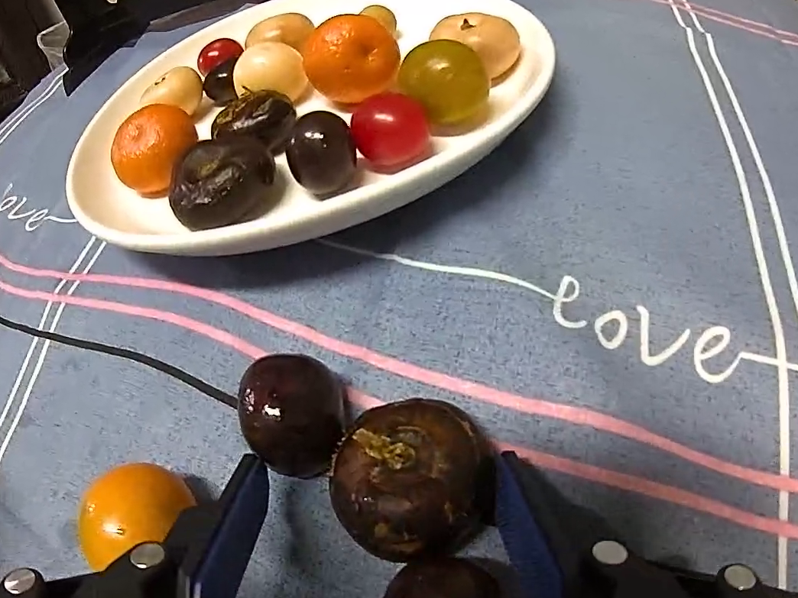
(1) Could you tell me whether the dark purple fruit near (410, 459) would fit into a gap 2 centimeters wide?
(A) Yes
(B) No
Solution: (B)
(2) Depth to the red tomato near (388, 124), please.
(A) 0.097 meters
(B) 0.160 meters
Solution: (B)
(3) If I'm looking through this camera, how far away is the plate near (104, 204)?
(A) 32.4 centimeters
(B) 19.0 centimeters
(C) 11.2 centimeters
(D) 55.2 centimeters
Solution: (B)
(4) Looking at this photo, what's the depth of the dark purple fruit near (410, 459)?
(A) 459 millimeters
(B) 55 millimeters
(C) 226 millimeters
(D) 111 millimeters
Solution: (D)
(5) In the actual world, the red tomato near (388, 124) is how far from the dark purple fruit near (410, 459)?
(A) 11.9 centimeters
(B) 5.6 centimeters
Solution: (A)
